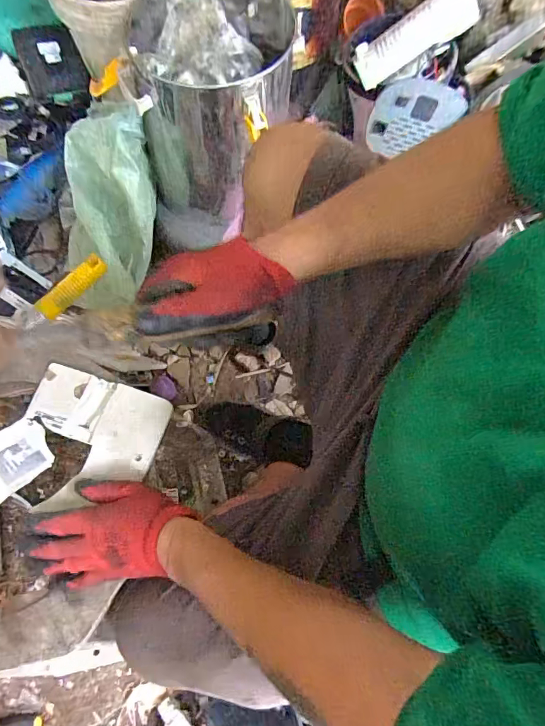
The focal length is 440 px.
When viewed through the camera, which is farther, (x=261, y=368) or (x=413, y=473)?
(x=261, y=368)

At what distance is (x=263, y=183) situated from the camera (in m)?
0.526

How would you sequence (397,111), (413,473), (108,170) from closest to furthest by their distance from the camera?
(413,473)
(108,170)
(397,111)

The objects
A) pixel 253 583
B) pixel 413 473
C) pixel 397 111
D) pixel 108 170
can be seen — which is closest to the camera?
pixel 253 583

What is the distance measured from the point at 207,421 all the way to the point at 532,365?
0.603 meters

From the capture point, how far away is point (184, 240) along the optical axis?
973 mm

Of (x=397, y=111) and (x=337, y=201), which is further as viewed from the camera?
(x=397, y=111)

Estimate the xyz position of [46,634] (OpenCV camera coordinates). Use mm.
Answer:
(-247, 297, 421)

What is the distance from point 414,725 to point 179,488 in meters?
0.673

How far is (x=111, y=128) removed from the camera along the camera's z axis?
2.611ft

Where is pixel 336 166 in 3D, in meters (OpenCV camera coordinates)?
(0.062, -0.200, 0.500)

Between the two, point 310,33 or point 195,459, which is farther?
point 310,33

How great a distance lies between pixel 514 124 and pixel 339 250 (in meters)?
0.151

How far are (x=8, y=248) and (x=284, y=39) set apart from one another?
734 mm

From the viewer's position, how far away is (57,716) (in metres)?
0.657

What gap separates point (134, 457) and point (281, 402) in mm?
482

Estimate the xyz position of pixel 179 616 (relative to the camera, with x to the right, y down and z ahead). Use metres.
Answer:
(-0.095, 0.256, 0.401)

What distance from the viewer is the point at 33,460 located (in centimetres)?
50.0

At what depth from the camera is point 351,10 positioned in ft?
3.624

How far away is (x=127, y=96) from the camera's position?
30.93 inches

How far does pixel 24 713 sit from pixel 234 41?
1222mm

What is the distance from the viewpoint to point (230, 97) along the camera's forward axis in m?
0.758

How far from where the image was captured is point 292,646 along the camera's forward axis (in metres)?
0.307
